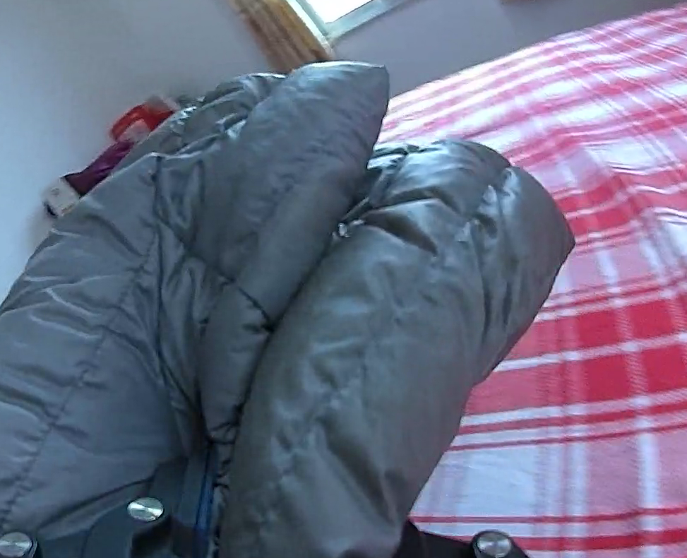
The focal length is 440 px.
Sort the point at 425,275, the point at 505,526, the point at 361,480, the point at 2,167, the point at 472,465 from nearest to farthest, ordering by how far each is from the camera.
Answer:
the point at 361,480 → the point at 425,275 → the point at 505,526 → the point at 472,465 → the point at 2,167

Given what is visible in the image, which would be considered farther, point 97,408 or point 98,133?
point 98,133

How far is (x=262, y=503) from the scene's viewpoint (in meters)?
0.067

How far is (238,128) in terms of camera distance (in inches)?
5.13

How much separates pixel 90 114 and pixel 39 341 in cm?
248.7

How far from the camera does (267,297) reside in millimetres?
103

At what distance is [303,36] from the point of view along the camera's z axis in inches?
76.19

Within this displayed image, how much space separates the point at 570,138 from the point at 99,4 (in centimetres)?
293.2

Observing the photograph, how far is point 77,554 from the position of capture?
55 mm

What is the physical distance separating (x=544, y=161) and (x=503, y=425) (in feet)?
1.150

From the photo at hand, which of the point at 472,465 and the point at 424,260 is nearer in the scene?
the point at 424,260

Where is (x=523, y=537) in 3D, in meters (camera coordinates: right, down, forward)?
(0.089, 0.112, 0.160)

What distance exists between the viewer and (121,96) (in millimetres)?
2186

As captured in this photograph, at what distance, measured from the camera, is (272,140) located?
0.122 meters

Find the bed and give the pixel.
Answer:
(684, 260)

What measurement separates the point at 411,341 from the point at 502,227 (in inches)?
1.80

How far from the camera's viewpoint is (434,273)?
9.6 cm

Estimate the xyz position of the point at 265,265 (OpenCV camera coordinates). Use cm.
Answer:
(-1.9, -0.3, 10.6)
